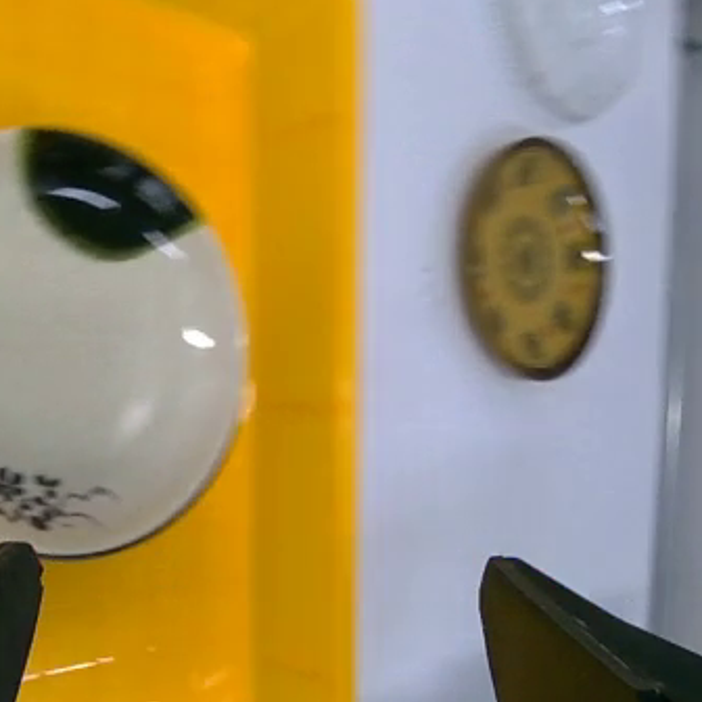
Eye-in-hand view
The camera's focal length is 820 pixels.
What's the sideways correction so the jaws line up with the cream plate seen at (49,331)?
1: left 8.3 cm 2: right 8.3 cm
1

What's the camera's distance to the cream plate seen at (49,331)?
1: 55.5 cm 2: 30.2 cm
2

